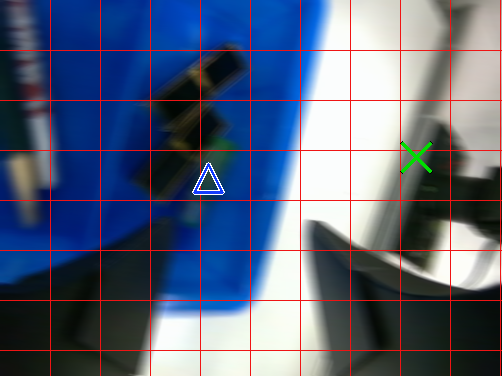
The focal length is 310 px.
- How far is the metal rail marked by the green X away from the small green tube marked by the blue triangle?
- 318 millimetres
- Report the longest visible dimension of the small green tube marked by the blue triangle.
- 68 millimetres
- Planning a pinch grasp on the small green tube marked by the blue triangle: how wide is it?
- 16 millimetres
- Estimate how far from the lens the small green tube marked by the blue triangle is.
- 215 millimetres
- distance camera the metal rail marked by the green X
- 407 millimetres
